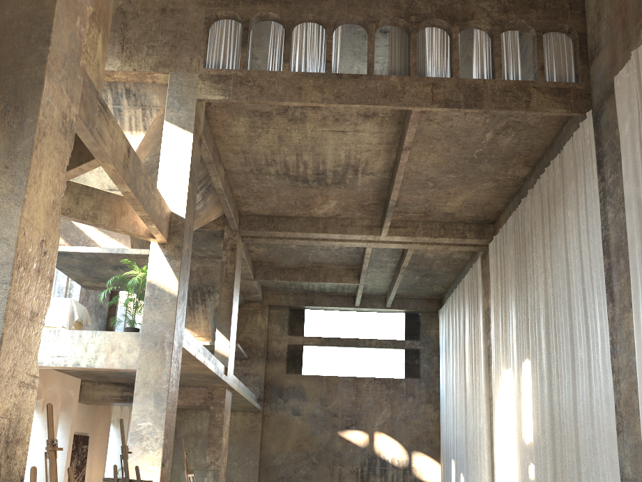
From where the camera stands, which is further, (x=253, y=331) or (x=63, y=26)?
(x=253, y=331)

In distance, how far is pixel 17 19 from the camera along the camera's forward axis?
200 inches

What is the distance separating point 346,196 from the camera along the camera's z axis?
59.8ft

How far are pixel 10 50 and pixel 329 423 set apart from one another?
78.2ft

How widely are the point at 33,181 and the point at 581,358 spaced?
10.5 metres

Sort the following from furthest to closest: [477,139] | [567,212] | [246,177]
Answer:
1. [246,177]
2. [477,139]
3. [567,212]

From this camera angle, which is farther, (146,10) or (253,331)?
(253,331)

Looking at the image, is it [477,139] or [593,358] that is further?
[477,139]

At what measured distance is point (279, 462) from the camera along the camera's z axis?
1026 inches

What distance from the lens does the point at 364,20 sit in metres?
13.5

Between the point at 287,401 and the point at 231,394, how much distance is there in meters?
8.50

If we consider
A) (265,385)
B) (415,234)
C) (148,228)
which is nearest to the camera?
(148,228)

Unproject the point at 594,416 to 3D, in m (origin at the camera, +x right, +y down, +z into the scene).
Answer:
(5.08, 3.24, 11.01)

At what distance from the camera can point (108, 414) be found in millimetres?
19725

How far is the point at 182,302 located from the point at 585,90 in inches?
360

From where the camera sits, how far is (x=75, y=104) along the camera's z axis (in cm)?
546

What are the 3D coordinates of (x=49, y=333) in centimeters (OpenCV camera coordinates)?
(-513, 174, 1154)

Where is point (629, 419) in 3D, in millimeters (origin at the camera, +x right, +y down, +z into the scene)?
(5227, 3003, 9995)

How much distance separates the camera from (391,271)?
975 inches

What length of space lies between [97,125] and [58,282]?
33.2 ft

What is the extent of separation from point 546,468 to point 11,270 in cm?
1233

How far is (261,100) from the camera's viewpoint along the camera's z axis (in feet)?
42.0

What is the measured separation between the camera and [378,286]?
87.9ft
